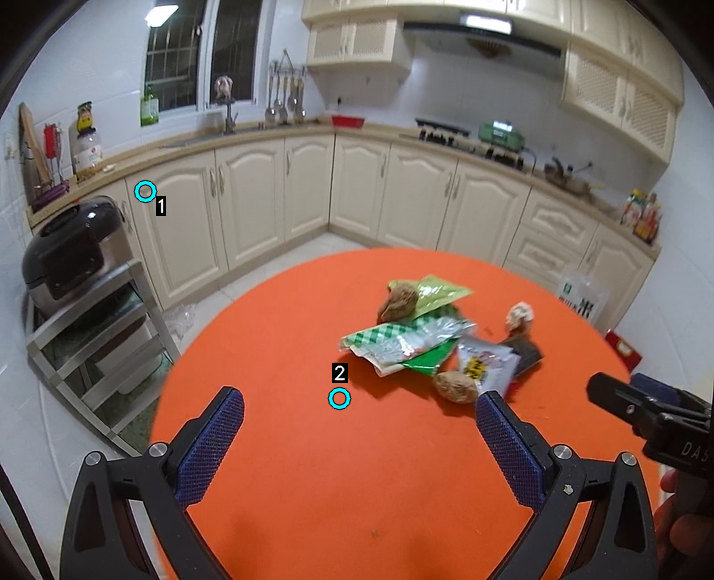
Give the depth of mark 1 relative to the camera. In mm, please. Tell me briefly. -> The camera is 866 mm from mark 1.
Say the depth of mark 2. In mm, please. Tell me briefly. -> That's 293 mm.
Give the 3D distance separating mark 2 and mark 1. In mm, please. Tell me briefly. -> It's about 1192 mm.
